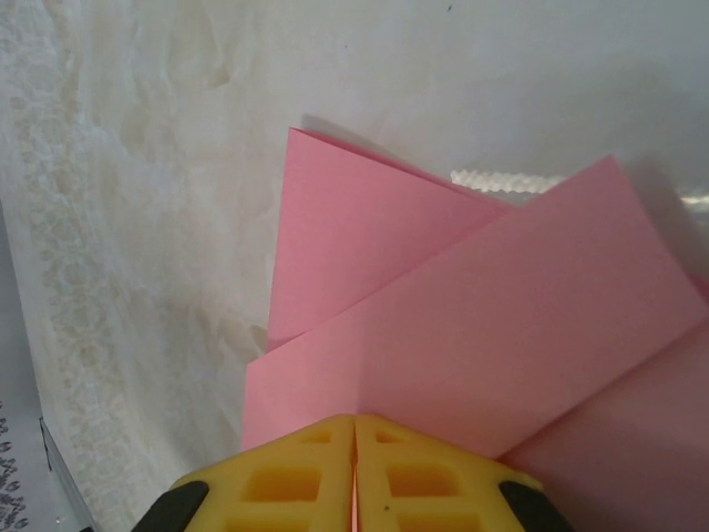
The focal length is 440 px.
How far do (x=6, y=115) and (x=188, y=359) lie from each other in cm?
31.4

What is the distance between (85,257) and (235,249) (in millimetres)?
167

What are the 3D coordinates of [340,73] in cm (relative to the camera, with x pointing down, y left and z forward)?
(-3.7, 0.3, 8.2)

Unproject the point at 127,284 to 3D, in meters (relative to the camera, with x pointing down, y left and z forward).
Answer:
(0.006, 0.102, 0.194)

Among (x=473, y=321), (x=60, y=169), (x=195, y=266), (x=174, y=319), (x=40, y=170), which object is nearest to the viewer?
(x=473, y=321)

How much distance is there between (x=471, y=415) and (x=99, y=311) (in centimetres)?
23.2

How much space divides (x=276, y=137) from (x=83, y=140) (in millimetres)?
155

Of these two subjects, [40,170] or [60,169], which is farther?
[40,170]

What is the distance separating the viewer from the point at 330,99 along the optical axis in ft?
0.28

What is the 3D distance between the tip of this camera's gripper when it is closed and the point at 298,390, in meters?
0.02

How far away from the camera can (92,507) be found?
14.79 inches

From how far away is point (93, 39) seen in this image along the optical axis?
0.17 m

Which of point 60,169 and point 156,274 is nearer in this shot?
point 156,274

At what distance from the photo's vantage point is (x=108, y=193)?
0.627ft

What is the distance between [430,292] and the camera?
7.5 centimetres

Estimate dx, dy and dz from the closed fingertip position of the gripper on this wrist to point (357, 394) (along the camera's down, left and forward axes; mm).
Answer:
(-9, 0, 1)

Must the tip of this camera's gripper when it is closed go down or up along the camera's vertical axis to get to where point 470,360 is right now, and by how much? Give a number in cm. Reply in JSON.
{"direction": "up", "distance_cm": 2.0}

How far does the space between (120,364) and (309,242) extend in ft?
0.60

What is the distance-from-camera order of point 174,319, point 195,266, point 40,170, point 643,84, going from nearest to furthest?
point 643,84 → point 195,266 → point 174,319 → point 40,170

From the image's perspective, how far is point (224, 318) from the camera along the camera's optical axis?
0.13 metres

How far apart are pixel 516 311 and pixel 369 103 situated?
0.145 feet

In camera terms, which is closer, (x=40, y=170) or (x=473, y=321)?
(x=473, y=321)

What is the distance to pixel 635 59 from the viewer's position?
0.162 ft

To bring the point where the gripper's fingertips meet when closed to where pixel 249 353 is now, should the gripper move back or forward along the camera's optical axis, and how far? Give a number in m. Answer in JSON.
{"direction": "forward", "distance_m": 0.032}

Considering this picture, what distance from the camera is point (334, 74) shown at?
83 millimetres

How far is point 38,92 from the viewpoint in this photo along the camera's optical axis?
25.0 centimetres

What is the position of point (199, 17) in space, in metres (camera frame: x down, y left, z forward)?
(-0.066, 0.040, 0.113)
